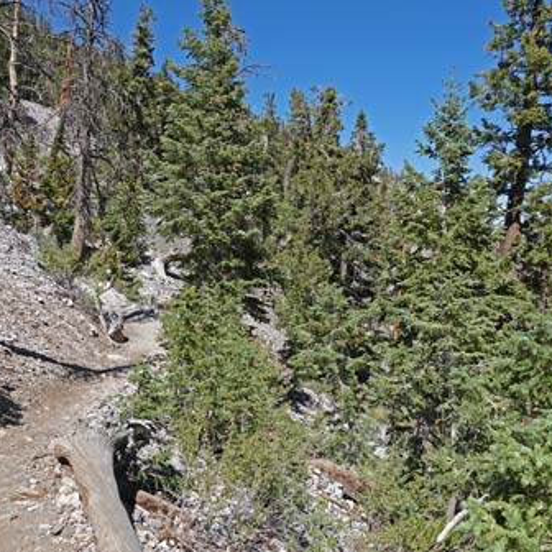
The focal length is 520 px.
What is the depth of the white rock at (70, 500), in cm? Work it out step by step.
Endpoints: (56, 500), (80, 500)
Actual span ≈ 25.9 cm
Span in pixels = 80 - 56 = 24 px
Depth = focal length · actual span / span in pixels = 520 · 25.9 / 24 = 561.2 cm
